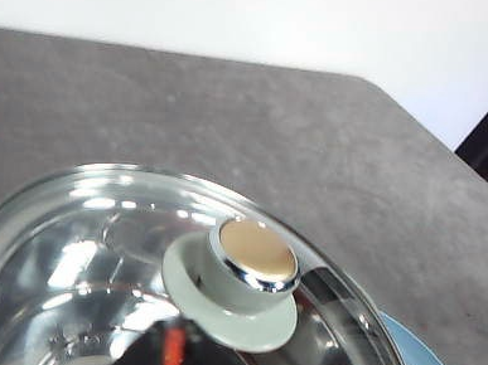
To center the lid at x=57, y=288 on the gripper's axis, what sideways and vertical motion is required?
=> 7 cm left; 8 cm down
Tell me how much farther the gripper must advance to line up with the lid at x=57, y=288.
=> approx. 18 cm
